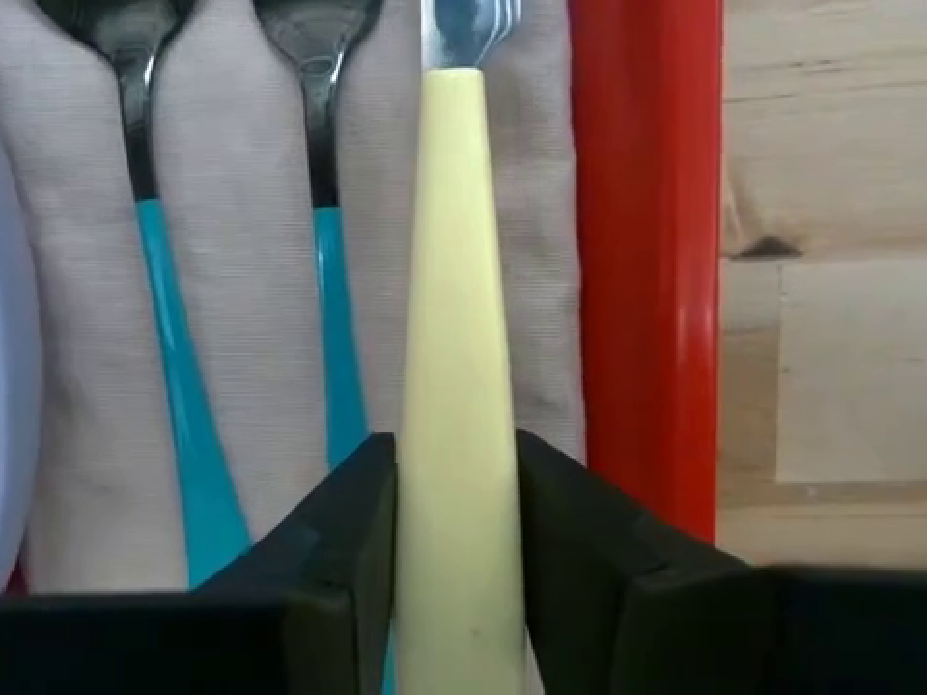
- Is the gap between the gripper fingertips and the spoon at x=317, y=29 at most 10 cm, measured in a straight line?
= yes
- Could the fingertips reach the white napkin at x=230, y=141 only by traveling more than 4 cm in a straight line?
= yes
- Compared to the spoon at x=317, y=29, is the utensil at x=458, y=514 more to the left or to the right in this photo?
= right
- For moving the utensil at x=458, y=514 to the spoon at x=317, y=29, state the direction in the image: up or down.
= up
